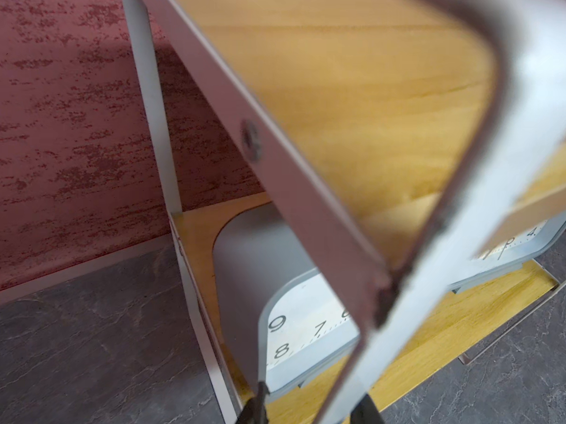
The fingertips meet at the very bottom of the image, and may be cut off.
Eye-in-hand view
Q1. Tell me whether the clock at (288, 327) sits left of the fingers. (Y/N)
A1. Y

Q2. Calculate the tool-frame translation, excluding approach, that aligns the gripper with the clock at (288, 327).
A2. 1.0 cm to the left, 2.6 cm down

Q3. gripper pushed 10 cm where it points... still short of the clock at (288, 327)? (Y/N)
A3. N

